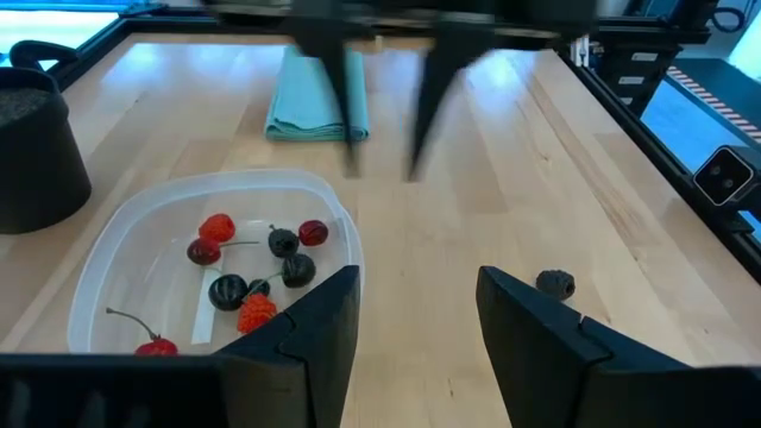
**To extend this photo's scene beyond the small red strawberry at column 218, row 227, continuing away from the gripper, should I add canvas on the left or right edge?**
left

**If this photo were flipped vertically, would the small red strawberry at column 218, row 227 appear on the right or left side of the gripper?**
left

